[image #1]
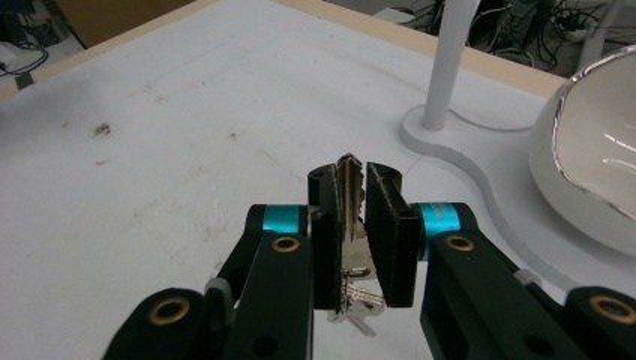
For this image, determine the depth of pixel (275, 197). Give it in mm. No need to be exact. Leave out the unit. 287
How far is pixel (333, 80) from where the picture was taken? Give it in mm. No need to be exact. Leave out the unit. 390
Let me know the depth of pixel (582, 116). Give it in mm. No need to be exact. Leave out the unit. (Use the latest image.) 231
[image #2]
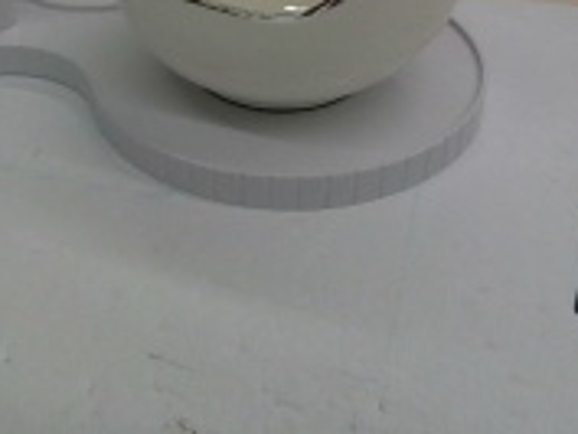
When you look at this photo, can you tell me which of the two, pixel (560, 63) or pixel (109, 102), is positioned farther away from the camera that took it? pixel (560, 63)
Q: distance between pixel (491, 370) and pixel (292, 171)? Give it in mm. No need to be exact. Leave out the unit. 90
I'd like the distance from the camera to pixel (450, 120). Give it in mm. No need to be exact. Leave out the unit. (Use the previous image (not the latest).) 310
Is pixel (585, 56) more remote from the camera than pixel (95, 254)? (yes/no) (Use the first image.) yes
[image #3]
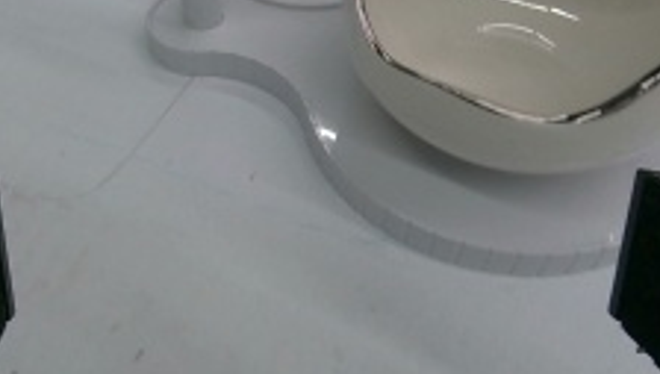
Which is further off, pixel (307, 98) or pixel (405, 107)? pixel (307, 98)
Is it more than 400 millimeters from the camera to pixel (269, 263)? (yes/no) no
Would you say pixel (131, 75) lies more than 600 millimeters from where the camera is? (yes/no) no
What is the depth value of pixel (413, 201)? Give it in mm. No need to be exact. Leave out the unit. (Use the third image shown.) 253
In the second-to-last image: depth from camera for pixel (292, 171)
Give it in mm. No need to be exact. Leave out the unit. 257
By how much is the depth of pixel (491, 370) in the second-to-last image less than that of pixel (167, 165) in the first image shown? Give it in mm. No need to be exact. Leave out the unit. 106
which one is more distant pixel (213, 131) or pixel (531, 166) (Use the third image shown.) pixel (213, 131)
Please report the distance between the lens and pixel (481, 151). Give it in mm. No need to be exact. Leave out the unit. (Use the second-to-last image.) 292
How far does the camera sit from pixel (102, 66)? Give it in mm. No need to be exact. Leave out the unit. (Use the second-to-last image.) 298
